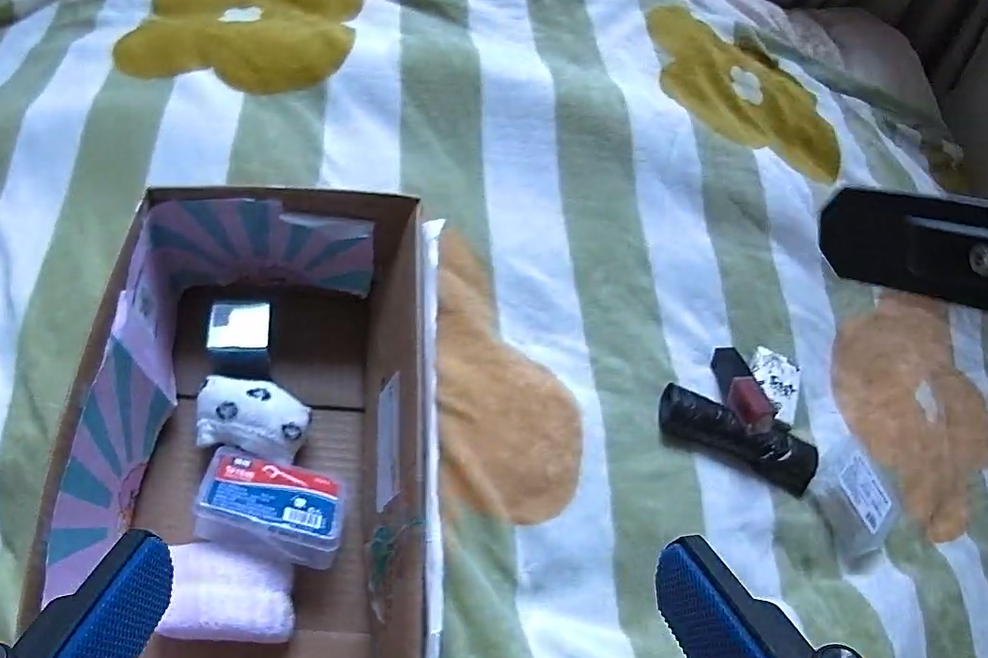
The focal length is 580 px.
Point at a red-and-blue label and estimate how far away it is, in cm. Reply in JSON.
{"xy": [270, 509], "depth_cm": 28.7}
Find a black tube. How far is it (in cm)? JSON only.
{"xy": [735, 438], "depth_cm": 37.9}
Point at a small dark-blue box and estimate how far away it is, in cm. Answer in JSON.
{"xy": [238, 328], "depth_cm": 33.9}
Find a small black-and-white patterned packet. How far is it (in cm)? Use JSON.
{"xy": [775, 374], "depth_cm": 40.5}
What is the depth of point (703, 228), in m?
0.46
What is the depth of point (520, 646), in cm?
30.8
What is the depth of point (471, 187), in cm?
45.4
